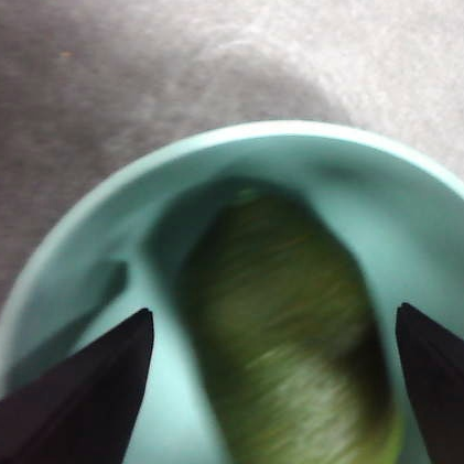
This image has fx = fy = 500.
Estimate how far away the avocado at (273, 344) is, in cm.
11.8
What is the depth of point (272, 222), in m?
0.123
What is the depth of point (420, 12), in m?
0.162
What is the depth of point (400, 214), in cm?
13.4
